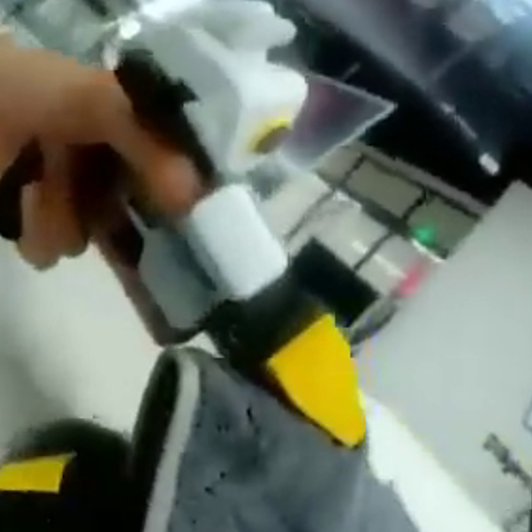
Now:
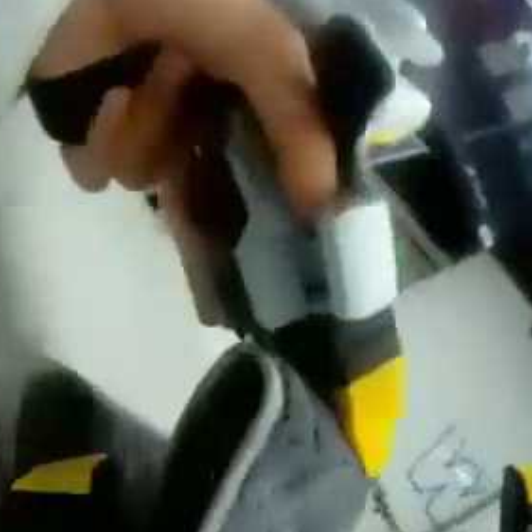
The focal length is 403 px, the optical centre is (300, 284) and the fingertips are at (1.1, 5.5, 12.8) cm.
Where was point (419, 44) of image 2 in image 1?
[269, 30]
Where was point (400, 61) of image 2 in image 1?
[265, 51]
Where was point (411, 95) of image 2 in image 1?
[280, 77]
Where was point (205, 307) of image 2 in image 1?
[152, 326]
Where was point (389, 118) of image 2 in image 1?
[266, 106]
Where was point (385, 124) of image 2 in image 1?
[266, 112]
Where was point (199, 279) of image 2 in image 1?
[141, 305]
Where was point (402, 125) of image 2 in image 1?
[285, 106]
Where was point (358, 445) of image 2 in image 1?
[312, 415]
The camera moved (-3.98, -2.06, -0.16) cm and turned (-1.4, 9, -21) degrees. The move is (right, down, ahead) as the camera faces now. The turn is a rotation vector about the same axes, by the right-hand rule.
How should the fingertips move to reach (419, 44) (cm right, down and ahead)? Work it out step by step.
Same point in image 1: (269, 30)
Lens distortion: large, but it has little effect on this depth
With the camera's turn undone = (269, 30) rotated by (1.4, -9, 21) degrees = (303, 9)
Shift in x = 303 - 419 = -116 px
Pixels from centre = 303 - 300 = 3 px
Depth = (focal length · move right - pixels from centre · move ahead) / shift = (403 · (-3.98) - 3 · (-0.16)) / (-116) = (-1603.94 - (-0.48)) / (-116) = -1603.46 / (-116) = 13.8 cm
Right of the camera ≈ 4.9 cm
Down from the camera ≈ -9.8 cm
Offset = (right, down, depth) - fingertips = (4.9, -9.8, 13.8) - (1.1, 5.5, 12.8) = (3.8, -15.3, 1.0) cm
If I closed now, would that point be between the fingertips? no
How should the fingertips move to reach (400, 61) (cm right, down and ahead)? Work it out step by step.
Same point in image 1: (265, 51)
Lens distortion: large, but it has little effect on this depth
With the camera's turn undone = (265, 51) rotated by (1.4, -9, 21) degrees = (291, 27)
Shift in x = 291 - 400 = -109 px
Pixels from centre = 291 - 300 = -9 px
Depth = (focal length · move right - pixels from centre · move ahead) / shift = (403 · (-3.98) - (-9) · (-0.16)) / (-109) = (-1603.94 - 1.44) / (-109) = -1605.38 / (-109) = 14.7 cm
Right of the camera ≈ 4.2 cm
Down from the camera ≈ -9.4 cm
Offset = (right, down, depth) - fingertips = (4.2, -9.4, 14.7) - (1.1, 5.5, 12.8) = (3.1, -14.9, 1.9) cm
If I closed now, would that point be between the fingertips? no
